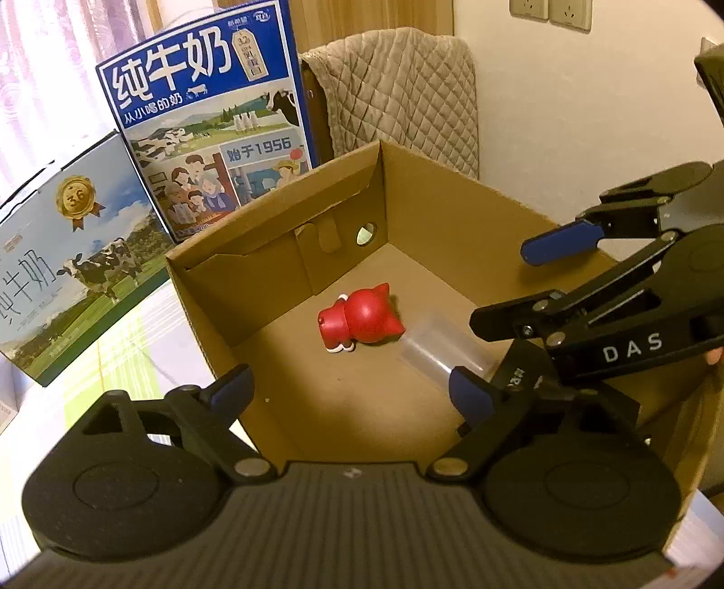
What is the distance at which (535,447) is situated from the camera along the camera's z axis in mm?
60

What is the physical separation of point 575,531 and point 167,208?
0.475 meters

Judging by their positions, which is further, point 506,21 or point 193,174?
point 506,21

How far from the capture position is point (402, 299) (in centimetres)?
32.8

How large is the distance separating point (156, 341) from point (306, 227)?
21.5 centimetres

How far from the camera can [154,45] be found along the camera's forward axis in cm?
23.5

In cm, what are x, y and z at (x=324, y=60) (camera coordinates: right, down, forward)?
(-4.0, -32.0, 39.8)

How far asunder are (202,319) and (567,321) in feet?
0.750

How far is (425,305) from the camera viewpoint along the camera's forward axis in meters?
0.321

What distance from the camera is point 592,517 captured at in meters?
0.037

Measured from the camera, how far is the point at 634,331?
0.228ft

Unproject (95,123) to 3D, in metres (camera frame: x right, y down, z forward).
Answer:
(-0.335, -0.214, 0.303)

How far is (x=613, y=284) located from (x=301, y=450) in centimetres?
23.4

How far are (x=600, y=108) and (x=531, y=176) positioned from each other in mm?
247

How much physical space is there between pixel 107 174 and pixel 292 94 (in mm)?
212

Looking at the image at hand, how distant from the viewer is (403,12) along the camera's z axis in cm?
46.6

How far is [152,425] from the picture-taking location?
0.260 ft

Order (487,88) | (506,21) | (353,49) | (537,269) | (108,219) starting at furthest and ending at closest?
1. (487,88)
2. (506,21)
3. (353,49)
4. (108,219)
5. (537,269)

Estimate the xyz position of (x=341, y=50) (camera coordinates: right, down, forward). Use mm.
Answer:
(-16, -350, 409)

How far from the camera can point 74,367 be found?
0.309 m

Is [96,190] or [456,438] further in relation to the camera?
[96,190]

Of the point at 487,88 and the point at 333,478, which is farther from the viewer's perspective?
the point at 487,88

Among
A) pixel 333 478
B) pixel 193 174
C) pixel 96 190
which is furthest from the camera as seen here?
pixel 193 174
